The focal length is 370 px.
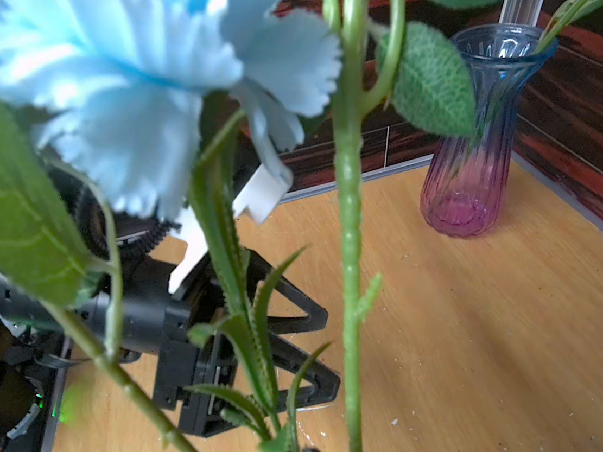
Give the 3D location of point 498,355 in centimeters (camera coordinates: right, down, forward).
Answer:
(20.9, 13.0, 38.8)

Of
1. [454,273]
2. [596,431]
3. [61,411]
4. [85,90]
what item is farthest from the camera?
[454,273]

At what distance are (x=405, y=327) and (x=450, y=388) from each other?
0.077m

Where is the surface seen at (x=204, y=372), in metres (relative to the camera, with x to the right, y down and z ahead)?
(-0.052, 0.074, 0.187)

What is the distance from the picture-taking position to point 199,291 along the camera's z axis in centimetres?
20.7

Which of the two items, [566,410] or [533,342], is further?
[533,342]

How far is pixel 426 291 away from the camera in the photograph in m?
0.457

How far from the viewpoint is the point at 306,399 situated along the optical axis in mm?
207

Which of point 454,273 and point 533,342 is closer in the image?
point 533,342

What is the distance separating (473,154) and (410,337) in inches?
8.67

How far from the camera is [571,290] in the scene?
0.440 metres

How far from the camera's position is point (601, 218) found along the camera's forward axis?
0.537 metres

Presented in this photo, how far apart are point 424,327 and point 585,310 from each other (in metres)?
0.179

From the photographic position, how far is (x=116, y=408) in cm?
37.9

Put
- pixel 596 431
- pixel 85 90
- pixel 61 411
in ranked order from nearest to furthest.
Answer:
1. pixel 85 90
2. pixel 596 431
3. pixel 61 411

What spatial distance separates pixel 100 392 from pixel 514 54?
58.3cm

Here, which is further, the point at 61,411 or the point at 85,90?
the point at 61,411

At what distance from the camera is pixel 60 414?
1.246ft

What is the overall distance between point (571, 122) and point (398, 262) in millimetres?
320

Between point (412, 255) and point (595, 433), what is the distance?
0.252 meters

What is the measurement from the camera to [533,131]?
0.625 metres

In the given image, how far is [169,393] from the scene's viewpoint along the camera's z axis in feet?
0.621

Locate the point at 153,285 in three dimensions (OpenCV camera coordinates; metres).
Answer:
(-0.086, 0.033, 0.206)
